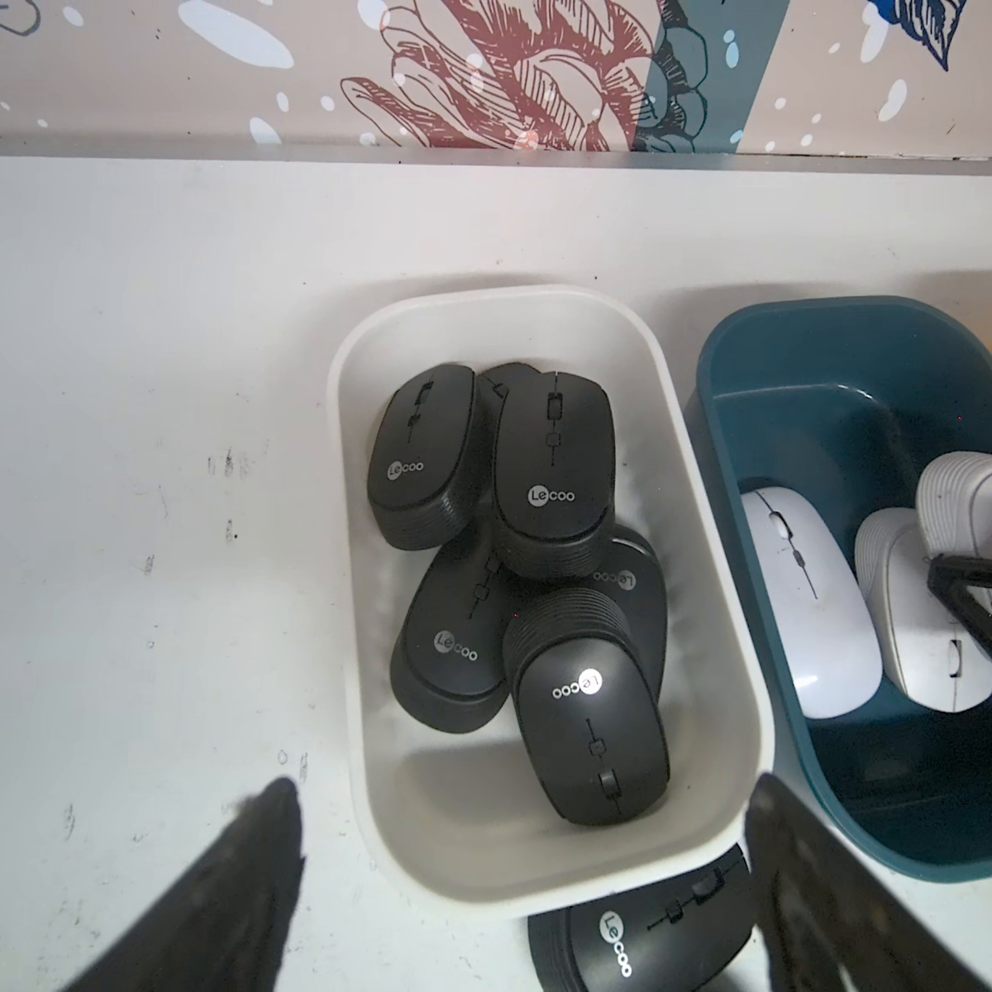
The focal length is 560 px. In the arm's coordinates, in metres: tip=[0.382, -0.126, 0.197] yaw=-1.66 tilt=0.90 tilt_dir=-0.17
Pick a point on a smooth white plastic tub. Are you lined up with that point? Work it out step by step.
Smooth white plastic tub: pixel (461, 828)
Going straight down, the gripper lands at: (482, 770)
Gap right in the picture ≈ -0.009 m
Gap up in the picture ≈ -0.022 m
Picture right, in the arm's axes = (cos(yaw), sin(yaw)) = (cos(-1.66), sin(-1.66)) = (-0.089, -0.996)
Picture up, in the arm's axes = (-sin(yaw), cos(yaw)) = (0.996, -0.089)
Move = gap right × picture right + gap up × picture up = -0.009 × (-0.089, -0.996) + (-0.022) × (0.996, -0.089) = (-0.021, 0.011) m
Goal = tip + move = (0.382, -0.126) + (-0.021, 0.011) = (0.361, -0.115) m
Distance to move = √((-0.021)² + 0.011²) = 0.024 m
Lined up (within 0.02 m)? 0.024 ≥ 0.02, so no
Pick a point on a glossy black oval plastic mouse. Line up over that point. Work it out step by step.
Glossy black oval plastic mouse: pixel (434, 436)
Going straight down, the gripper lands at: (482, 770)
Gap right in the picture ≈ -0.029 m
Gap up in the picture ≈ 0.141 m
Picture right, in the arm's axes = (cos(yaw), sin(yaw)) = (cos(-1.66), sin(-1.66)) = (-0.089, -0.996)
Picture up, in the arm's axes = (-sin(yaw), cos(yaw)) = (0.996, -0.089)
Move = gap right × picture right + gap up × picture up = -0.029 × (-0.089, -0.996) + 0.141 × (0.996, -0.089) = (0.143, 0.016) m
Goal = tip + move = (0.382, -0.126) + (0.143, 0.016) = (0.525, -0.110) m
Distance to move = √(0.143² + 0.016²) = 0.144 m
Lined up before the move (within 0.02 m)? 0.144 ≥ 0.02, so no
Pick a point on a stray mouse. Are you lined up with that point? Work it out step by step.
Stray mouse: pixel (814, 593)
Going straight down, the gripper lands at: (482, 770)
Gap right in the picture ≈ 0.162 m
Gap up in the picture ≈ 0.074 m
Picture right, in the arm's axes = (cos(yaw), sin(yaw)) = (cos(-1.66), sin(-1.66)) = (-0.089, -0.996)
Picture up, in the arm's axes = (-sin(yaw), cos(yaw)) = (0.996, -0.089)
Move = gap right × picture right + gap up × picture up = 0.162 × (-0.089, -0.996) + 0.074 × (0.996, -0.089) = (0.059, -0.168) m
Goal = tip + move = (0.382, -0.126) + (0.059, -0.168) = (0.441, -0.294) m
Distance to move = √(0.059² + (-0.168)²) = 0.178 m
Lined up (within 0.02 m)? 0.178 ≥ 0.02, so no
